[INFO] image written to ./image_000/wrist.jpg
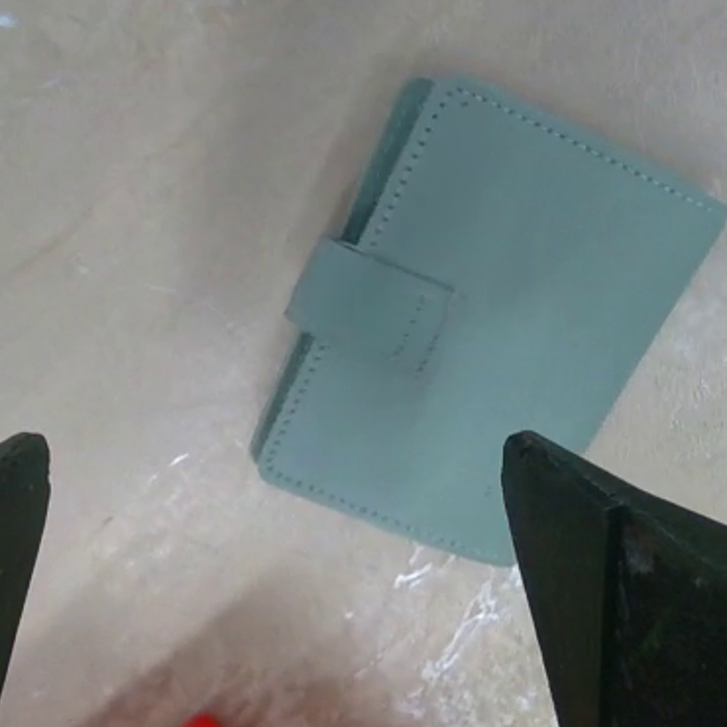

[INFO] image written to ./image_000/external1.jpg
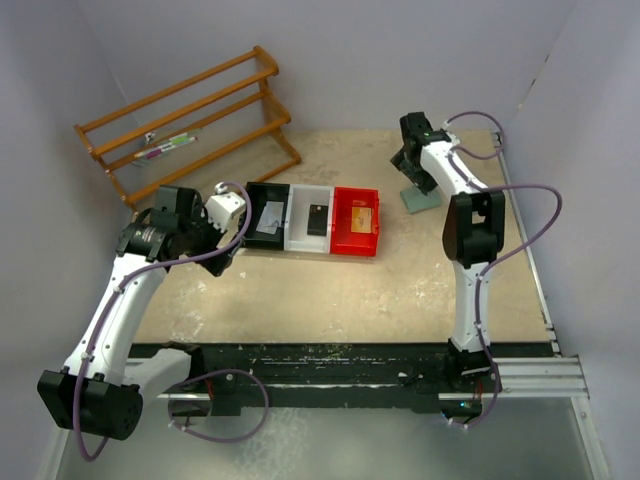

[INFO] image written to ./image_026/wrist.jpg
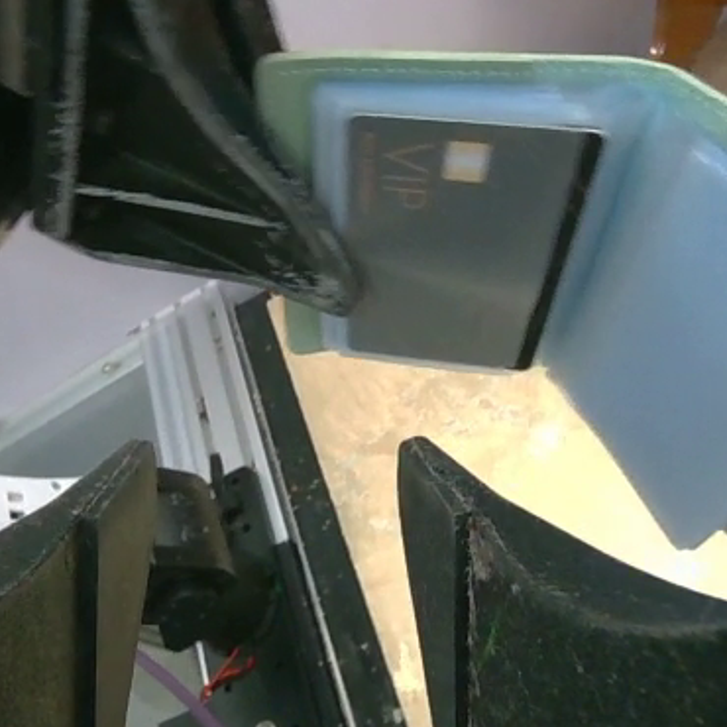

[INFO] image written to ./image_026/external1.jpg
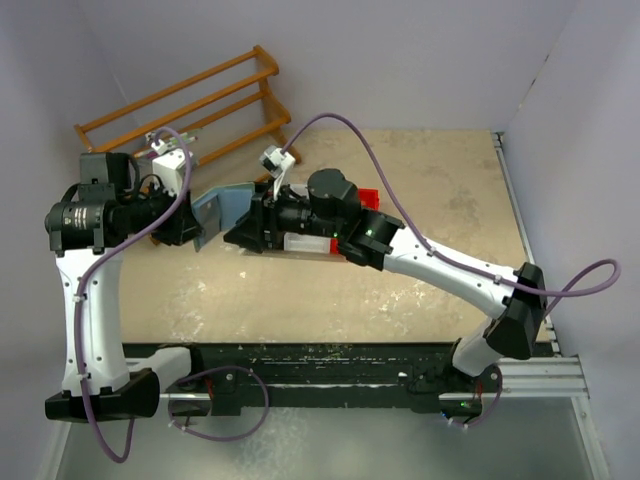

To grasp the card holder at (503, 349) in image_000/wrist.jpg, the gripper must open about 0.082 m.
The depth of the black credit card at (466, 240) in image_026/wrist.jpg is 0.184 m.
